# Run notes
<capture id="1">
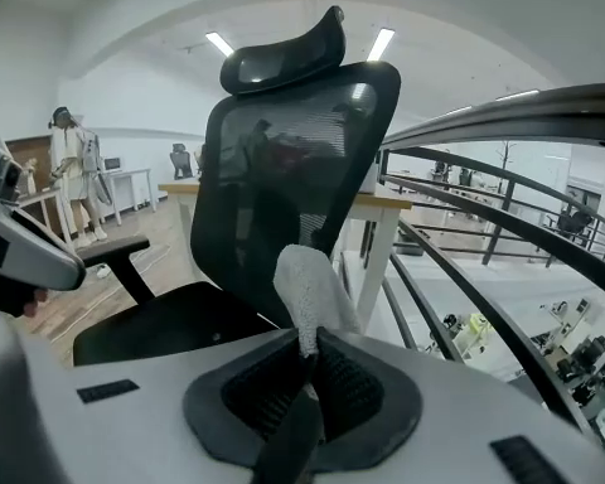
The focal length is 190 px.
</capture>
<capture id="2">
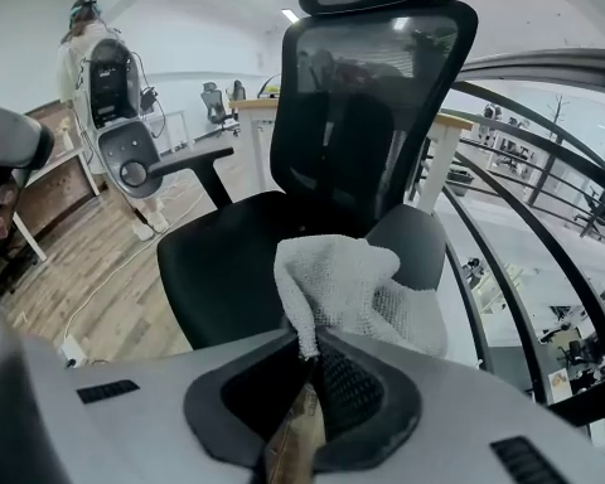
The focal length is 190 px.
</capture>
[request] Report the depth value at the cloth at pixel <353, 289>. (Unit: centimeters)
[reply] 11.9 cm
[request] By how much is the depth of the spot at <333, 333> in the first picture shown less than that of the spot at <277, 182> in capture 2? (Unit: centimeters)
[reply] 53.9 cm
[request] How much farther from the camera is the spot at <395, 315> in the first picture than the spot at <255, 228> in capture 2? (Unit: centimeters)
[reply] 22.6 cm
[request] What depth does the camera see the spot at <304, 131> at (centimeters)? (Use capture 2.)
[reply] 46.8 cm
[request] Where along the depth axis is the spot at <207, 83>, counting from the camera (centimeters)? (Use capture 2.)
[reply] 286.2 cm
